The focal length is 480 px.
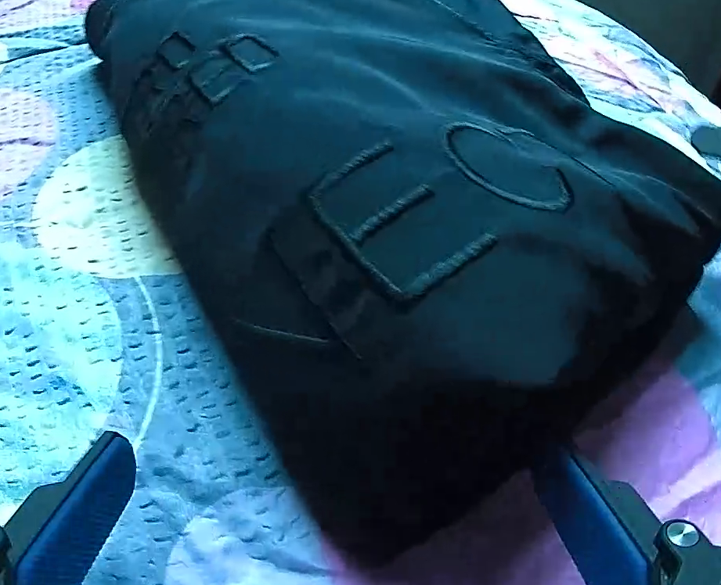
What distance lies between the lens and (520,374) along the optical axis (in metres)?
0.107

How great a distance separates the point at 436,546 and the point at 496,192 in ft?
0.369

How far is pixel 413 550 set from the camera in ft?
0.463

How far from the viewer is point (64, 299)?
0.168m

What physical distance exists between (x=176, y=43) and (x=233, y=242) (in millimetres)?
107

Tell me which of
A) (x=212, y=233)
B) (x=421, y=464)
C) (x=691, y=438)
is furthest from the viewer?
(x=691, y=438)

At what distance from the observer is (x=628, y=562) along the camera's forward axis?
0.069 m

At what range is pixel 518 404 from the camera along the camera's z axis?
110 millimetres

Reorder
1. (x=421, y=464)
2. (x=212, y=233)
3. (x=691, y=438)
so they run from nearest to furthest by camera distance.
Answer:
(x=421, y=464)
(x=212, y=233)
(x=691, y=438)

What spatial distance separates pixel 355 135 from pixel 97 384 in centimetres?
12.1

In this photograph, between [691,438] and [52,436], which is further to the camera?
[691,438]

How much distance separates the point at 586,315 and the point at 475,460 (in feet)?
0.156

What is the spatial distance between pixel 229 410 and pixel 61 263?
0.100 metres

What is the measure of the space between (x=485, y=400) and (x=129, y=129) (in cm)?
19.3

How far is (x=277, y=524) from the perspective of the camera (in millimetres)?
137

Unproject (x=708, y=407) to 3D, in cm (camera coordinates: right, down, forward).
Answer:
(18.5, 5.9, 20.3)

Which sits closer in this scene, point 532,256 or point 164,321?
point 532,256

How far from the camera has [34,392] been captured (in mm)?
142

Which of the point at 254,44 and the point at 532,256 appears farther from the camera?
the point at 254,44

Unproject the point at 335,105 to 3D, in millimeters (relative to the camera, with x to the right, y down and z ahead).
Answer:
(-7, -58, 144)

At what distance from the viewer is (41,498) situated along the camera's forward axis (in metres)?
0.075

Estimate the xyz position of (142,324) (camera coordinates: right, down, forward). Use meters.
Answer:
(-0.082, 0.012, 0.170)

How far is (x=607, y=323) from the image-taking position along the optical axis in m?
0.123
